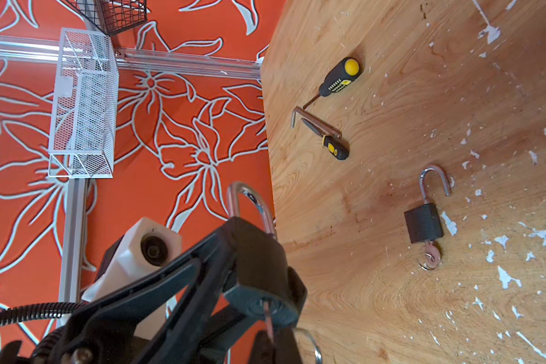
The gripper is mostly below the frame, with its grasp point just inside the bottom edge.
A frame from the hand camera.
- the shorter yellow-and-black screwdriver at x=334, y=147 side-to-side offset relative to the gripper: Right 8 centimeters
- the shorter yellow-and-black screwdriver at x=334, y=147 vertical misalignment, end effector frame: Down 8 centimeters
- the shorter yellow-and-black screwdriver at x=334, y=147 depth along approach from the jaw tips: 33 centimeters
